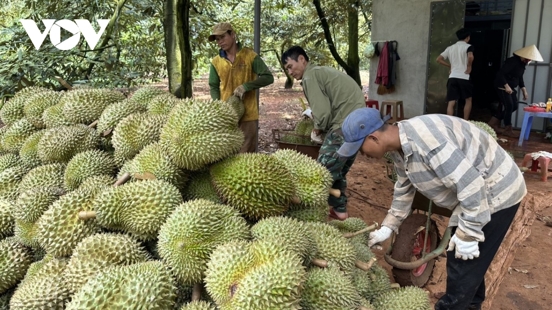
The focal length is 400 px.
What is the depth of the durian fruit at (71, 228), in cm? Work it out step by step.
Edges: (37, 239), (102, 187)
Physical size: about 35.8 cm
Apparent size = sqrt((102 - 37)^2 + (239 - 187)^2) = 83 px
Distance from the camera = focal length * physical size / apparent size = 400 * 35.8 / 83 = 172.5 cm
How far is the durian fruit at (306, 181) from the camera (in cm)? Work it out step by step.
Edges: (290, 149), (322, 205)
Physical size: about 32.4 cm
Apparent size = sqrt((322 - 290)^2 + (205 - 149)^2) = 64 px
Distance from the camera = focal length * physical size / apparent size = 400 * 32.4 / 64 = 202.5 cm
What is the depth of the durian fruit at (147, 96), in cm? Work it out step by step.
Edges: (129, 98), (164, 91)
Physical size: about 22.9 cm
Apparent size = sqrt((164 - 129)^2 + (98 - 91)^2) = 36 px
Distance from the camera = focal length * physical size / apparent size = 400 * 22.9 / 36 = 254.4 cm
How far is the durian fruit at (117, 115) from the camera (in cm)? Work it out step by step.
Edges: (97, 131), (143, 106)
Physical size: about 29.8 cm
Apparent size = sqrt((143 - 97)^2 + (131 - 106)^2) = 52 px
Distance from the camera = focal length * physical size / apparent size = 400 * 29.8 / 52 = 229.2 cm
